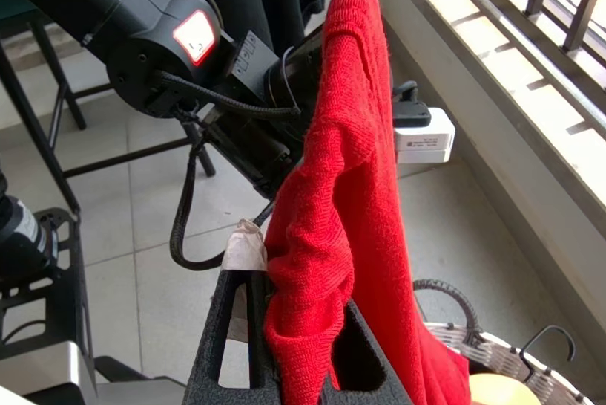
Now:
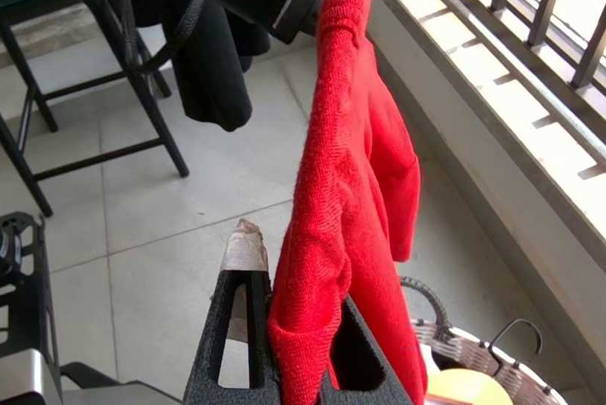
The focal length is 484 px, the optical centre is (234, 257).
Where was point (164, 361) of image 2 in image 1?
[187, 357]
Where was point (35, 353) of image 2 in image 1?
[72, 345]
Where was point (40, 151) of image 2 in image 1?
[69, 148]
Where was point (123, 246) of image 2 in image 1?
[149, 243]
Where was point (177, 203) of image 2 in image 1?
[203, 202]
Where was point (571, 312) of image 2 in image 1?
[602, 321]
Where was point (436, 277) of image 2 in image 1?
[465, 282]
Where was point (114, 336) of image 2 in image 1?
[139, 332]
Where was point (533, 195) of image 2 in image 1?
[566, 201]
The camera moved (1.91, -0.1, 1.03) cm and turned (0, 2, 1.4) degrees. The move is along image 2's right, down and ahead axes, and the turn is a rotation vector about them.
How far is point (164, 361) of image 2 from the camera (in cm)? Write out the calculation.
Same point in image 1: (187, 357)
Lens distortion: small
Without the rotation = (187, 357) rotated by (0, -2, -1.4) degrees = (172, 359)
Parallax in x = 172 − 164 = 8 px, too small to triangulate
Depth by eye ≈ 102.6 cm
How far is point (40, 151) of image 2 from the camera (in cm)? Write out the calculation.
Same point in image 1: (69, 148)
Lens distortion: small
Without the rotation = (69, 148) rotated by (0, -2, -1.4) degrees = (47, 151)
Parallax in x = 47 − 40 = 7 px, too small to triangulate
Depth by eye ≈ 153.3 cm
